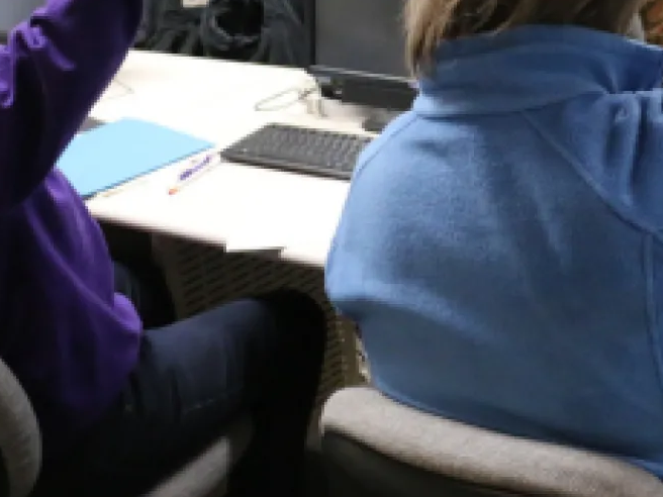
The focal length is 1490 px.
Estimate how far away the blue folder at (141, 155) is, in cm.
260.4
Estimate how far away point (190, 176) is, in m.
2.527
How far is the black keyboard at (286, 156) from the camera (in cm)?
255.1
